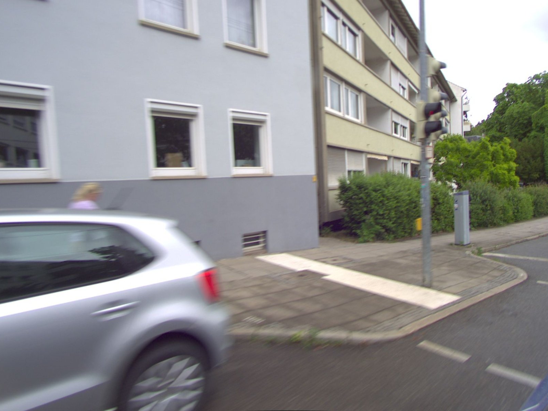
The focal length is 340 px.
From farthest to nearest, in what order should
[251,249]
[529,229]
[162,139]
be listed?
[529,229] > [162,139] > [251,249]

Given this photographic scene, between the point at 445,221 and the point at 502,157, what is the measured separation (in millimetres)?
13898

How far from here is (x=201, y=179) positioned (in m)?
7.33

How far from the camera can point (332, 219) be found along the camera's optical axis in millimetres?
12564

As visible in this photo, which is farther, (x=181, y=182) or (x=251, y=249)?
(x=251, y=249)

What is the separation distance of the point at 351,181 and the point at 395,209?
1.69 m

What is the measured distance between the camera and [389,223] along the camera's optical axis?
11.0 m

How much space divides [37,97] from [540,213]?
27.0 metres

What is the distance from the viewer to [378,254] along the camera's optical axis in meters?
8.72

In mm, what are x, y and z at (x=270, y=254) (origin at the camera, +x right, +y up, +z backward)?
(-81, -1149, -8248)

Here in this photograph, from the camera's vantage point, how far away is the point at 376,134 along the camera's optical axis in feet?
56.2

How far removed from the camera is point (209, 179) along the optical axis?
746 centimetres

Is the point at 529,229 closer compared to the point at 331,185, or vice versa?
the point at 331,185

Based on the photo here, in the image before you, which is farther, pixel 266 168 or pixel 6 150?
pixel 6 150

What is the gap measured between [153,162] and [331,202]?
24.3 feet

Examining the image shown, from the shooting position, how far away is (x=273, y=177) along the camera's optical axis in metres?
8.53

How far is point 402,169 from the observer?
71.9ft

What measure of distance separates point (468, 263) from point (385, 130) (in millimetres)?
12170

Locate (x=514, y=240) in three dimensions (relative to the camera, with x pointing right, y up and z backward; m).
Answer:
(8.62, -1.21, -11.76)

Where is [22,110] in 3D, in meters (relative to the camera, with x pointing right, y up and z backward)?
(-4.03, 1.47, -5.65)

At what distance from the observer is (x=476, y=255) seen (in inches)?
334

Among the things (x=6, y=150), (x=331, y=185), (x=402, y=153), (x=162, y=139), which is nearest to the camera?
(x=6, y=150)

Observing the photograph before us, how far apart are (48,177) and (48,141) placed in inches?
23.3
